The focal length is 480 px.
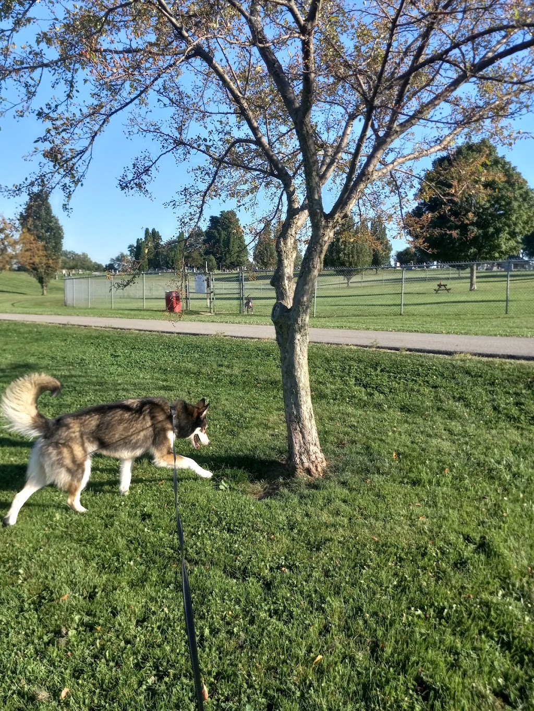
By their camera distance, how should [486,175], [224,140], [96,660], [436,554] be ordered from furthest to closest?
[224,140], [486,175], [436,554], [96,660]

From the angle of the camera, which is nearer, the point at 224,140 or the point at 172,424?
the point at 172,424

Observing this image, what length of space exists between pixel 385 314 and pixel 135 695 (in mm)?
20867

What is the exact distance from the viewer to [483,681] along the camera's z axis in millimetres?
2686

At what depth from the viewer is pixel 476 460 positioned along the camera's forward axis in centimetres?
585

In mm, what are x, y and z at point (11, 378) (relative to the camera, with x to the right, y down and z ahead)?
(-6062, 544, 11273)

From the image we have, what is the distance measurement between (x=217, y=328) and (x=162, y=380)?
5.95m

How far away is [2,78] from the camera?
537cm

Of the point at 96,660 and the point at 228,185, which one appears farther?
the point at 228,185

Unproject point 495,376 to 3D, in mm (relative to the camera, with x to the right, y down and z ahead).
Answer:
(4070, 372, 8484)

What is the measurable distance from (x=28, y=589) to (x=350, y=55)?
6.22 meters

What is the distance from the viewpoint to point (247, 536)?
4.36 metres

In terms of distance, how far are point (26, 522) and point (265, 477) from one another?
264cm

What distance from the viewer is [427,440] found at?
6.58 m

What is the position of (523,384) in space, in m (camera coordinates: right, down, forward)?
(4.37, 0.49, 8.10)

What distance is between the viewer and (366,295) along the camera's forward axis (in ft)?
117

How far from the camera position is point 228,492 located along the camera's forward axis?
5340mm

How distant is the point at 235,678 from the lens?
2781 mm

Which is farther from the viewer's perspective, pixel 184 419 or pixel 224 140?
pixel 224 140

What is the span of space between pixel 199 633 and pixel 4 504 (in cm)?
320

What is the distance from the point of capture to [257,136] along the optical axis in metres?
5.87

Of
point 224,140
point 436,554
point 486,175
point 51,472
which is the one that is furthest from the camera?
point 224,140

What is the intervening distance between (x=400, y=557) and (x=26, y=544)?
130 inches
